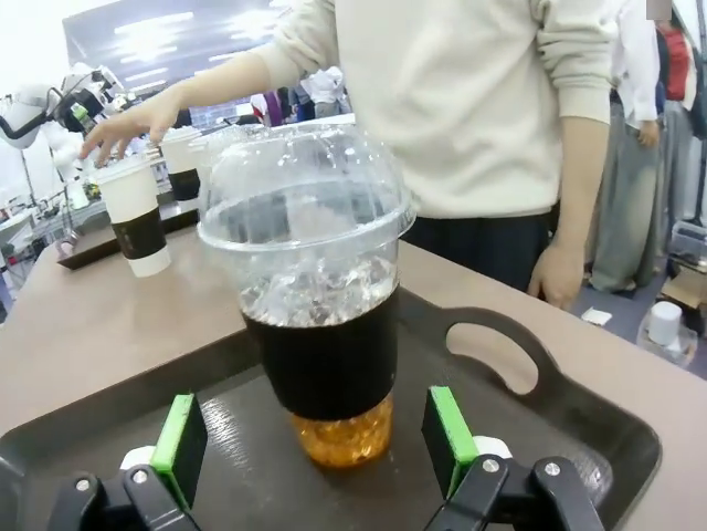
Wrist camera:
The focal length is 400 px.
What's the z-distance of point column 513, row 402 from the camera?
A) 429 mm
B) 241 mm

B

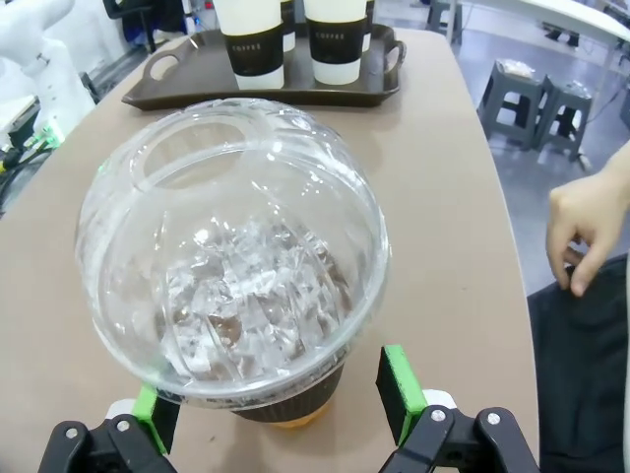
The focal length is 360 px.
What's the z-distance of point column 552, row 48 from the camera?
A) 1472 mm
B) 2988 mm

B

